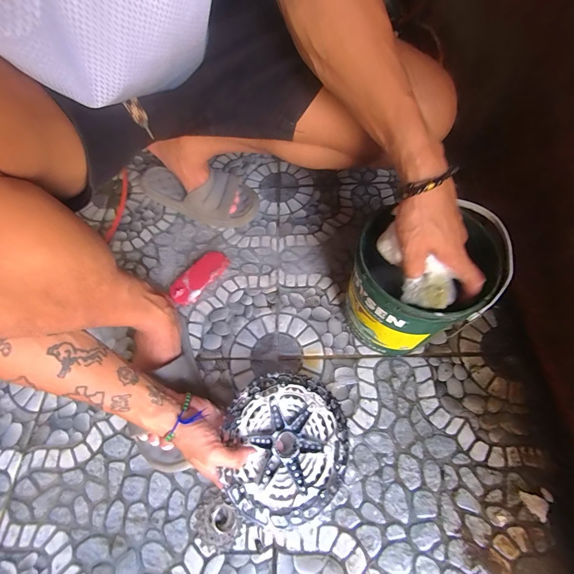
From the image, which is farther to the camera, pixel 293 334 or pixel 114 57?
pixel 293 334

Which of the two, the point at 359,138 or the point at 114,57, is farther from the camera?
the point at 359,138

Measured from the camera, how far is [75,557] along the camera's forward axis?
0.41m

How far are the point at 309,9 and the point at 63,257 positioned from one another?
316 millimetres

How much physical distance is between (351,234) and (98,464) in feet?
1.99

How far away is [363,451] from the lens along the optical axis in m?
0.46

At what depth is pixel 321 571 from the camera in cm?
39.4

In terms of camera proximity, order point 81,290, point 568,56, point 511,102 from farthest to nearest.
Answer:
point 511,102 > point 568,56 > point 81,290

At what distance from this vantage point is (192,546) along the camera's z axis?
0.41 meters

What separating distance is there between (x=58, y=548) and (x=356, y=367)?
19.90 inches

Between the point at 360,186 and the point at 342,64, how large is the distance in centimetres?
41.0

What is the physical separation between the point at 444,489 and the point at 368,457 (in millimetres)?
109

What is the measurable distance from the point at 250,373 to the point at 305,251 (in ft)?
0.89

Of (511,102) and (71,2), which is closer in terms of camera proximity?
(71,2)

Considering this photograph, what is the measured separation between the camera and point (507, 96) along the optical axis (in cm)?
64.2

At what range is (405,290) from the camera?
37.3 cm

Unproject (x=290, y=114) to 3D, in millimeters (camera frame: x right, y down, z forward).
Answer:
(4, -227, 395)

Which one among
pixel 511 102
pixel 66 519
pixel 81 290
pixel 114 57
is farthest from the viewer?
pixel 511 102

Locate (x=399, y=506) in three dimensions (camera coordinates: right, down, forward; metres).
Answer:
(0.158, 0.309, 0.423)

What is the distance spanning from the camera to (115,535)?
1.392ft

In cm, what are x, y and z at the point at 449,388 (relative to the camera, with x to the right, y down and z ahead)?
(26.7, 16.6, 49.4)

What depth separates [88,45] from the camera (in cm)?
21.4

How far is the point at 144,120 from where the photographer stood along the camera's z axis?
394 millimetres
